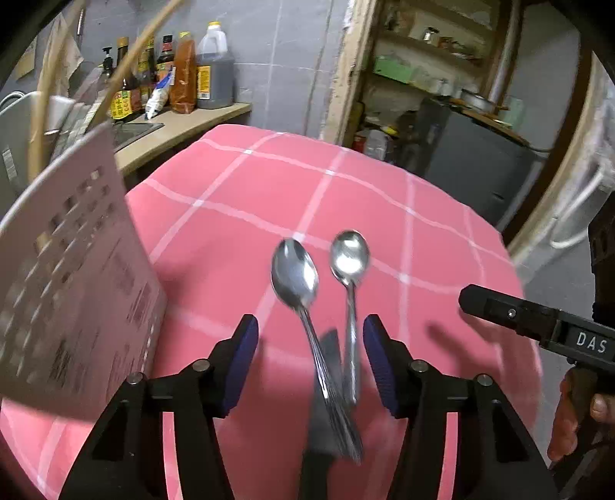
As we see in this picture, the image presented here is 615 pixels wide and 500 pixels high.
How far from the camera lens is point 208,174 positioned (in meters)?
0.231

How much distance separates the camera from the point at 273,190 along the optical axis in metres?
0.231

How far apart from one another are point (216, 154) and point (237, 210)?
10.7 centimetres

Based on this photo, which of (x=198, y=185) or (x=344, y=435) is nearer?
(x=344, y=435)

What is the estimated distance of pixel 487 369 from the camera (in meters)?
0.147

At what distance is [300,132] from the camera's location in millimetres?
547

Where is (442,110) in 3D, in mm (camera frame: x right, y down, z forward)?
(536, -602, 697)

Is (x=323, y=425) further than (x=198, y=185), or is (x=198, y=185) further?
(x=198, y=185)

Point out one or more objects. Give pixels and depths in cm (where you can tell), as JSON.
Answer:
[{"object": "dark cabinet", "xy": [481, 162], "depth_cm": 69.9}, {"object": "larger spoon", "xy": [295, 275], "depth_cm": 17.2}, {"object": "pink checked tablecloth", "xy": [238, 215], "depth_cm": 20.5}, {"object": "dark knife", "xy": [325, 428], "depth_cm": 11.5}, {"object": "perforated grey utensil holder", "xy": [73, 292]}, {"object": "smaller spoon", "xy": [350, 256], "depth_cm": 18.7}]

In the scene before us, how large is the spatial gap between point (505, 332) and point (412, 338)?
0.128 m

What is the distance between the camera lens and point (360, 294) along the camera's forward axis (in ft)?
0.598

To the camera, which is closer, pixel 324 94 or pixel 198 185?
pixel 198 185

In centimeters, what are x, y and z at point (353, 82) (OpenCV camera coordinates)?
(10.8, -43.4, 45.1)

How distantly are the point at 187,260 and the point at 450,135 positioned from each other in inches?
36.56

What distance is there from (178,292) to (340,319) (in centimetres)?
12.1

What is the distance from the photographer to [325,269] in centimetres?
19.0

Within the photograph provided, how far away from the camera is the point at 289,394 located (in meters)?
0.127

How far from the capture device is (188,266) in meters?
0.167
